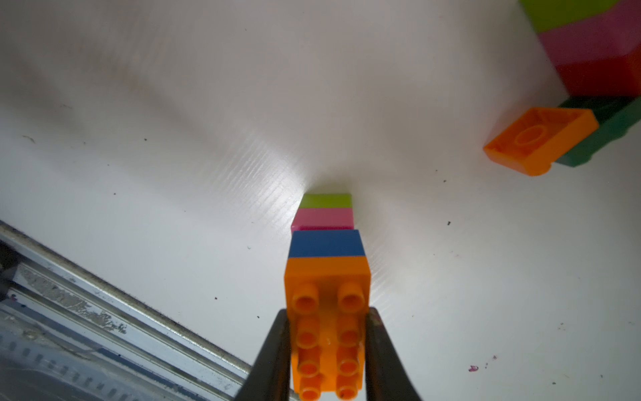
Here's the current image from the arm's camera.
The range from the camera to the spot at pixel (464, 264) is one hundred seventy-one millimetres.
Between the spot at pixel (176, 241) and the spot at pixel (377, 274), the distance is one hundred fifty millimetres.
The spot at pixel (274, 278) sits one hundred seventy-four millimetres from the camera.
